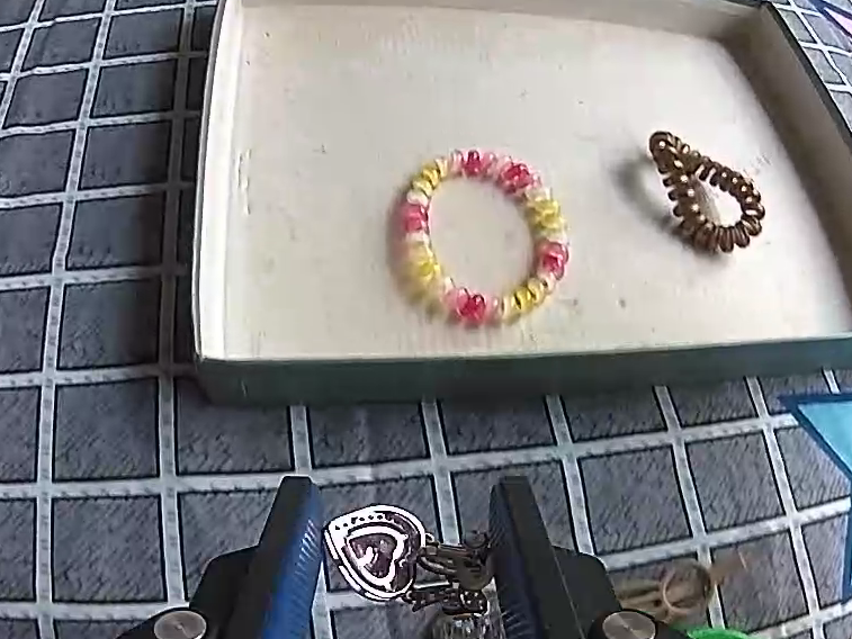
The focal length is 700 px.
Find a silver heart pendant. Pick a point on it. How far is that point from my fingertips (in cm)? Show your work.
Where the fingertips would meet: pixel (404, 499), depth ≈ 13.1 cm
Silver heart pendant: pixel (376, 546), depth ≈ 12.6 cm
Forward = object depth - fingertip depth = 12.6 - 13.1 = -0.5 cm
Right of the fingertips ≈ -0.5 cm
Down from the fingertips ≈ 0.8 cm
Distance = √(forward² + right² + down²) = √((-0.5)² + (-0.5)² + 0.8²) = 1.1 cm
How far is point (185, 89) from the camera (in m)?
0.285
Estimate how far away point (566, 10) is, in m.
0.332
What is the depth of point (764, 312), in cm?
26.2
